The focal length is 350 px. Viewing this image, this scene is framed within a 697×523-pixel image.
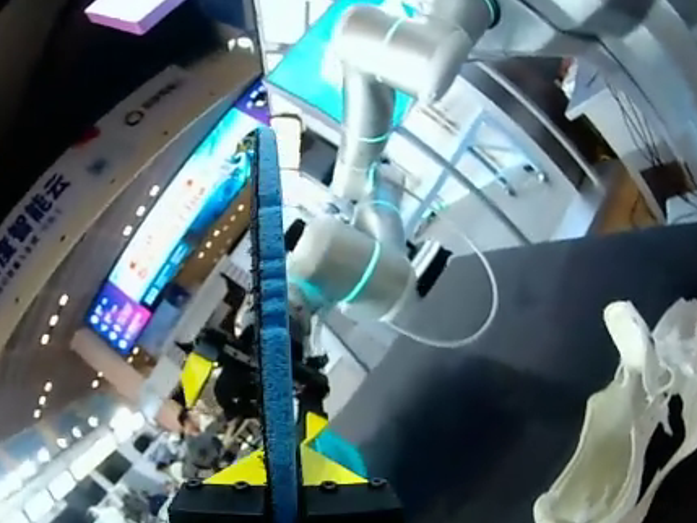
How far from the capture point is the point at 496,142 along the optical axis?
2813 mm

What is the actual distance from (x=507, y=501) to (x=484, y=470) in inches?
3.12

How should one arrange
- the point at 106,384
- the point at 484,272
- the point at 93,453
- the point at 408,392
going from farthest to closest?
the point at 106,384 > the point at 93,453 > the point at 484,272 > the point at 408,392

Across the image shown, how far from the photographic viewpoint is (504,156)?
307.0 cm

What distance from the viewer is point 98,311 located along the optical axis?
5354 millimetres

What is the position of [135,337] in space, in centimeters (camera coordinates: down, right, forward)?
(135.1, -402.8, 552.8)

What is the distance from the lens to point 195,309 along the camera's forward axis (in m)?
5.993

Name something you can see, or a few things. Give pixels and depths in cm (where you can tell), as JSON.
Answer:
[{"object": "insole", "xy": [270, 309], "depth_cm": 7.9}, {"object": "shoe", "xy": [631, 431]}]

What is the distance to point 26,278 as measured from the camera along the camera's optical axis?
3.347 meters

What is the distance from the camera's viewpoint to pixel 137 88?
4.117m

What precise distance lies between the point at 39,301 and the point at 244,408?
588.2cm

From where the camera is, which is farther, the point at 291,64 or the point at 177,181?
the point at 177,181

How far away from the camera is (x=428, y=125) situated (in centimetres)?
387.5

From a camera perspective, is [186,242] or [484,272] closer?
[484,272]

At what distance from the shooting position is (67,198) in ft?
12.489

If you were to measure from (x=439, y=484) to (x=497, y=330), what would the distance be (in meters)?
0.328

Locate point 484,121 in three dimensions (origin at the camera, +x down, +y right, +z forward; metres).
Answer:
(-1.184, 1.159, 2.538)

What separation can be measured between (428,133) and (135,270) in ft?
18.010
